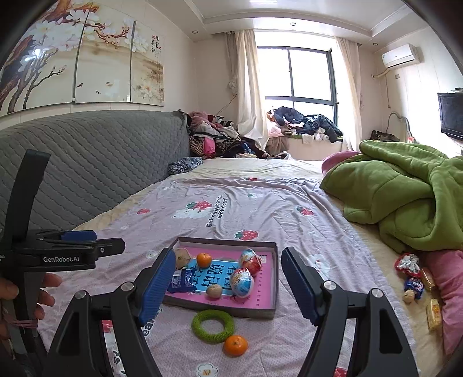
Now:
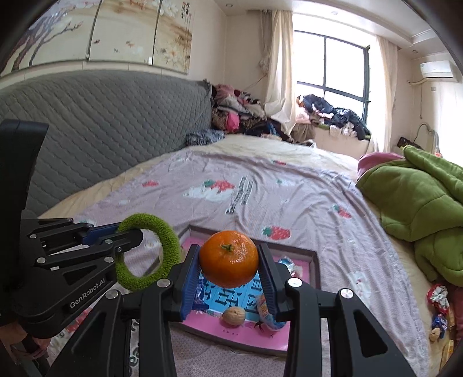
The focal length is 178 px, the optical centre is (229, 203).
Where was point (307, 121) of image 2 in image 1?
[280, 134]
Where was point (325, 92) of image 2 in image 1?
[294, 102]
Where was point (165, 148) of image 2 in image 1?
[151, 179]
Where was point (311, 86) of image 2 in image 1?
[281, 99]
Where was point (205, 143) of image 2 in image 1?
[185, 170]
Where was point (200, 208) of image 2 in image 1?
[186, 225]
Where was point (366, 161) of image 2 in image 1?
[327, 163]
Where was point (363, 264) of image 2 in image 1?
[322, 248]
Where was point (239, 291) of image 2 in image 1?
[218, 276]
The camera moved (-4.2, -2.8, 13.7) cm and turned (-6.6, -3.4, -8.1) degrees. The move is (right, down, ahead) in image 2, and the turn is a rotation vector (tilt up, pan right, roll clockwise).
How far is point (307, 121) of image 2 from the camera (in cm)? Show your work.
Same point in image 1: (280, 134)
Lens distortion: too large to triangulate
Depth by eye ~ 225.7 cm
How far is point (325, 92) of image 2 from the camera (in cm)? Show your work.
Same point in image 1: (294, 102)
Lens distortion: too large to triangulate
Depth by eye ~ 246.2 cm
